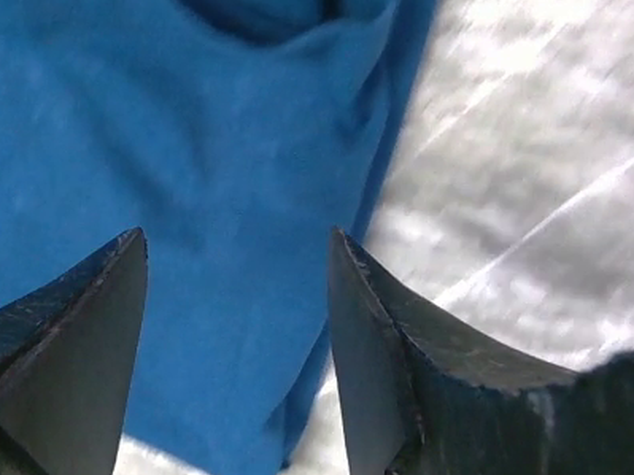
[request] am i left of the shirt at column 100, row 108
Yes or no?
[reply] no
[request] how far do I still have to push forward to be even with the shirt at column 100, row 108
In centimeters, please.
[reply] 6.3 centimeters.
